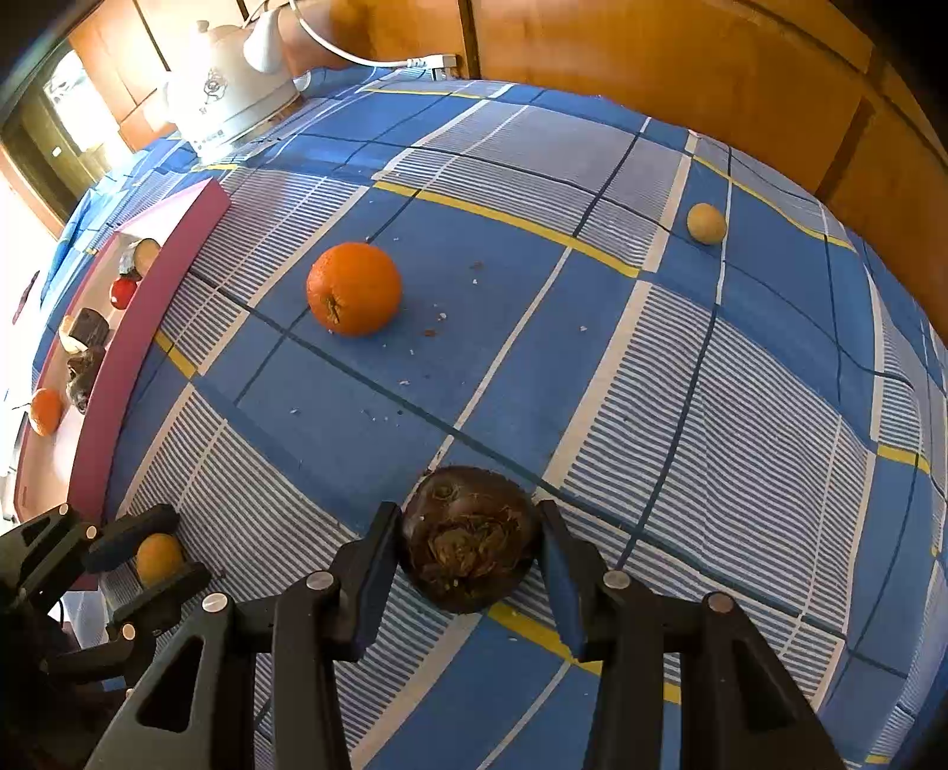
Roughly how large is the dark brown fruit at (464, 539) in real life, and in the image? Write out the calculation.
Actual size ≈ 4.1 cm
Opposite edges: (403, 537), (539, 543)
Size in the image = √((539 - 403)² + (543 - 537)²) = 136 px
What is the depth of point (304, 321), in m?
0.160
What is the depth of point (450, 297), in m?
0.157
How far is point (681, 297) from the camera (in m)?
0.144
